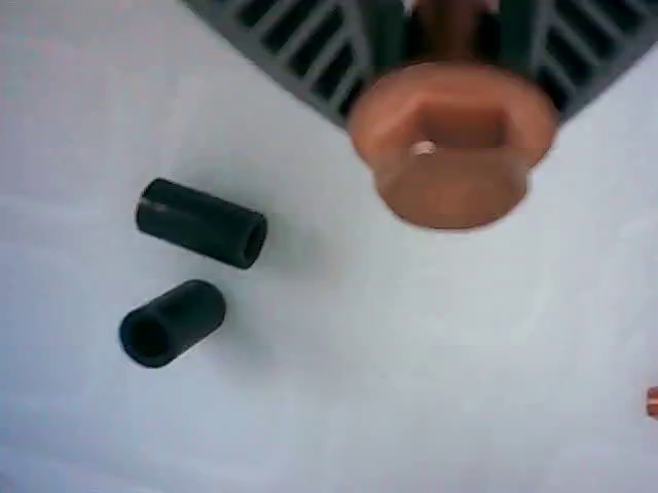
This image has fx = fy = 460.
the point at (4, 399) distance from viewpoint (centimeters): 23.6
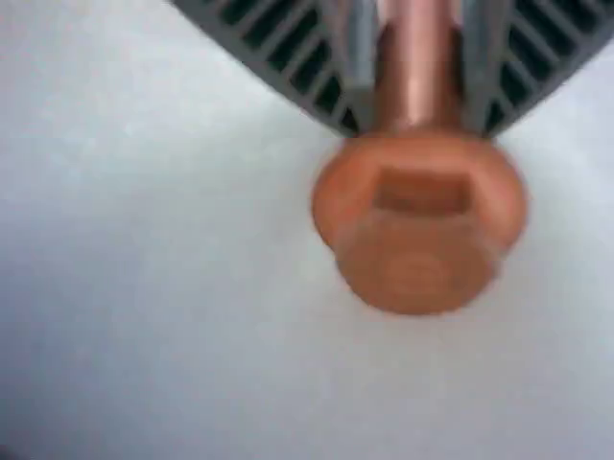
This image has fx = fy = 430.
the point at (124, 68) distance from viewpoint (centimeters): 12.2
